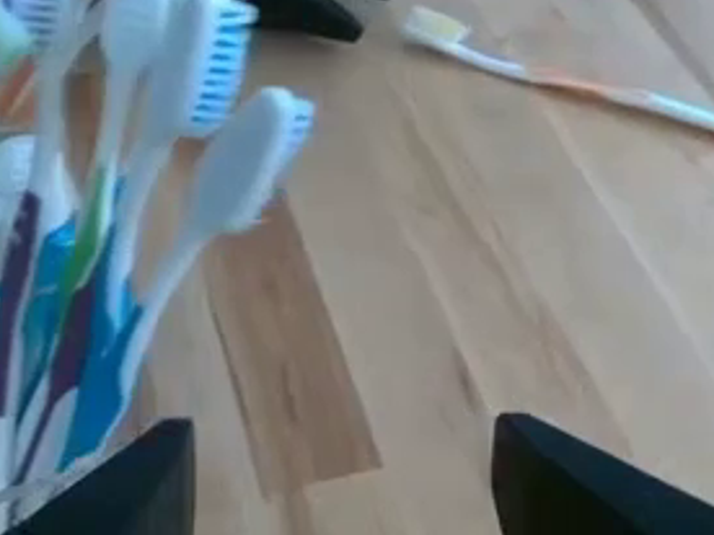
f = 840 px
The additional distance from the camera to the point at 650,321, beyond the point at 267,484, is 62 mm.
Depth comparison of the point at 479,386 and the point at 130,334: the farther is the point at 479,386.
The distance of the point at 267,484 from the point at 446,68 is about 237 mm.
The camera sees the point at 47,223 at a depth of 213 mm.
